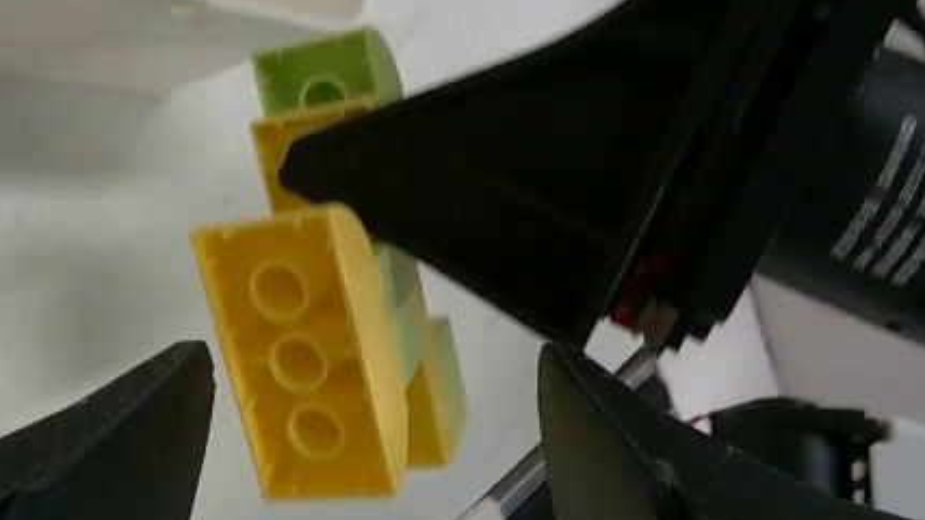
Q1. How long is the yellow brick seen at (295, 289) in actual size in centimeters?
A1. Physically, the yellow brick seen at (295, 289) is about 6.1 centimetres in length.

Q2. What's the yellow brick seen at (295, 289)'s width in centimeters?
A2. The estimated width of the yellow brick seen at (295, 289) is 3.5 centimetres.

